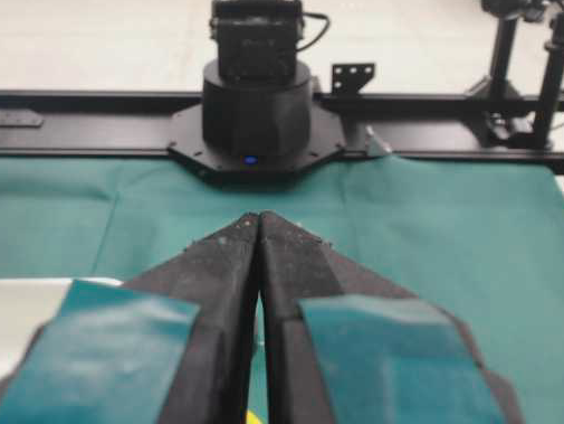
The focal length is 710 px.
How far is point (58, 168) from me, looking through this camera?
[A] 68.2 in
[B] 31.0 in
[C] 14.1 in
B
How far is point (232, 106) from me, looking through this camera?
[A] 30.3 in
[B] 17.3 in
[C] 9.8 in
A
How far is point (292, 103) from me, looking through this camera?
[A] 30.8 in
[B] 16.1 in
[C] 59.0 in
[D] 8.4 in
A
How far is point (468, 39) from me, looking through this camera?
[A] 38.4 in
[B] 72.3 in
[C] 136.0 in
C
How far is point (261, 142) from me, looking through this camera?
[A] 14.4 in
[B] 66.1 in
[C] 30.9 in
C
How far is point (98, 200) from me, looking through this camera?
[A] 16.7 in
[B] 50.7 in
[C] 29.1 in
C
